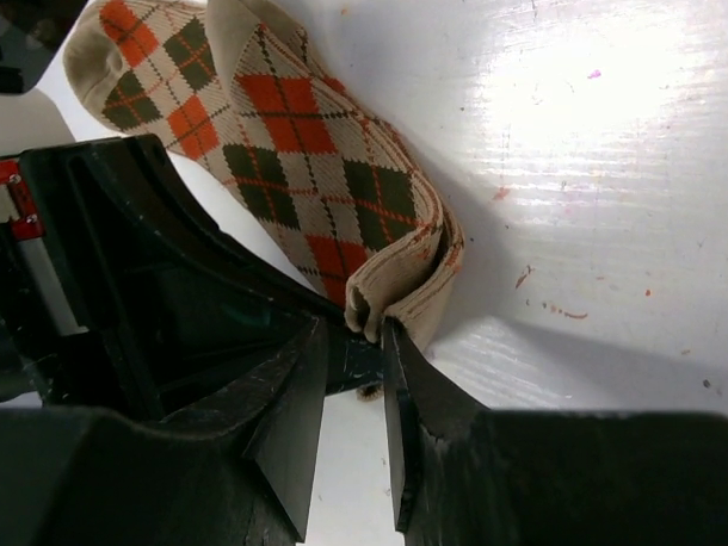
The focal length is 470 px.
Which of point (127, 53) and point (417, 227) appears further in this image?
point (127, 53)

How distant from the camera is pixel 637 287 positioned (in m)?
0.130

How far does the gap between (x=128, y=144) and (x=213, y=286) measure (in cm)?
5.3

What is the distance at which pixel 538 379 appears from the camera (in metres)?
0.157

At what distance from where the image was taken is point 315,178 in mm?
200

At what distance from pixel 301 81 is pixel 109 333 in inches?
4.74

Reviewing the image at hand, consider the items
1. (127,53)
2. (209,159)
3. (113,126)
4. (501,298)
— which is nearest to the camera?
(501,298)

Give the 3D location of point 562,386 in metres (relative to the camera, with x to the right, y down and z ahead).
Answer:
(0.065, 0.037, 0.152)

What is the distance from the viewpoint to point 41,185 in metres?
0.124

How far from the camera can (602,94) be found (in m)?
0.126

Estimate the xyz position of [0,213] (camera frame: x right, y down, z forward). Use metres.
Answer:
(-0.097, -0.016, 0.125)

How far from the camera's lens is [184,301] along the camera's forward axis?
155 mm

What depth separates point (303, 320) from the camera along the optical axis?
16.7 cm

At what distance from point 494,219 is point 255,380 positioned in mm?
98

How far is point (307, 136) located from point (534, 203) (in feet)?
0.327

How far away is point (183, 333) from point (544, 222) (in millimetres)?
124

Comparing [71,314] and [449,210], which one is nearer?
[71,314]

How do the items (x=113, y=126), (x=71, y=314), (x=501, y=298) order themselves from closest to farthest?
(x=71, y=314)
(x=501, y=298)
(x=113, y=126)

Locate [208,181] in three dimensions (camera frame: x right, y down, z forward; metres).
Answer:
(-0.091, -0.054, 0.275)

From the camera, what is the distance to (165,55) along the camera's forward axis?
0.259 meters

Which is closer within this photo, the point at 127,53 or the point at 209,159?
the point at 209,159

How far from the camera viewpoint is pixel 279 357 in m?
0.111

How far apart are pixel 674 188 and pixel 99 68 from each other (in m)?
0.321
